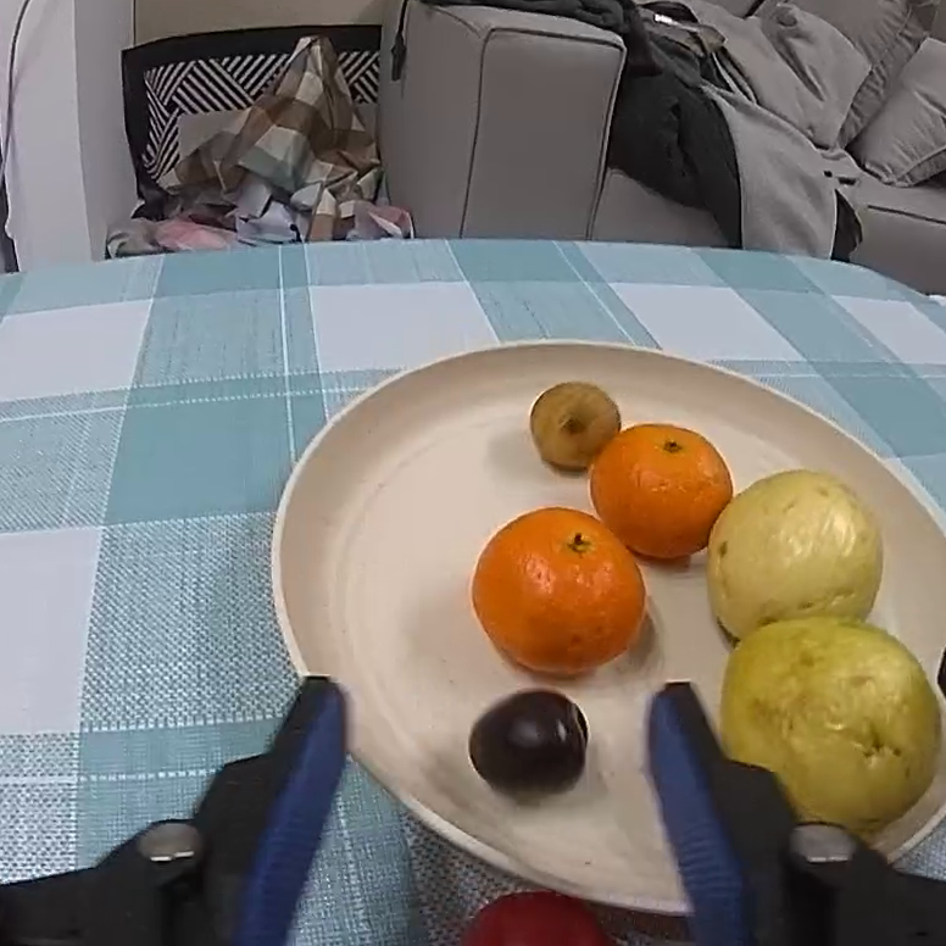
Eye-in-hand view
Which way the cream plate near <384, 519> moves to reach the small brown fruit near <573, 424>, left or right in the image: right.
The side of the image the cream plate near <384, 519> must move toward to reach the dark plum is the right.
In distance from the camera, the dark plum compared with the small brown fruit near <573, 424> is closer.
